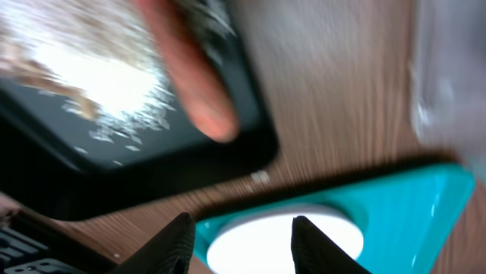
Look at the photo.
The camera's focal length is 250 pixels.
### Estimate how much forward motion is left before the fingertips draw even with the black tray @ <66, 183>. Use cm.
Approximately 9.3 centimeters.

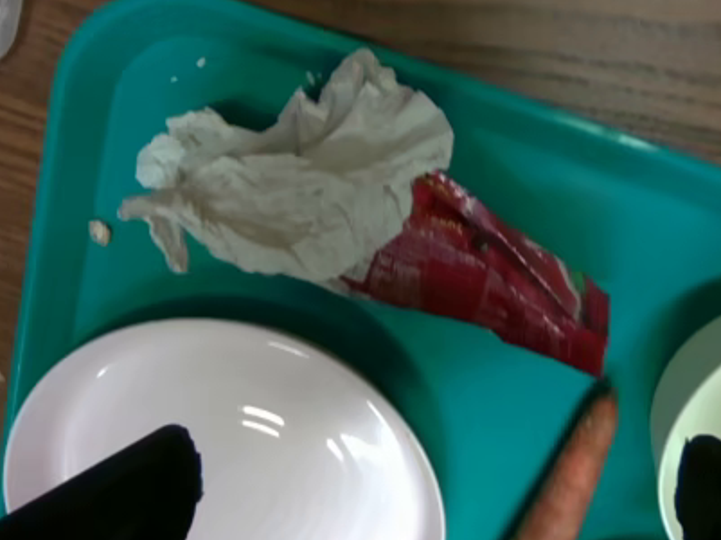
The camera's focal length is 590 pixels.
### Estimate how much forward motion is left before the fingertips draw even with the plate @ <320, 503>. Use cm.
Approximately 11.1 centimeters.

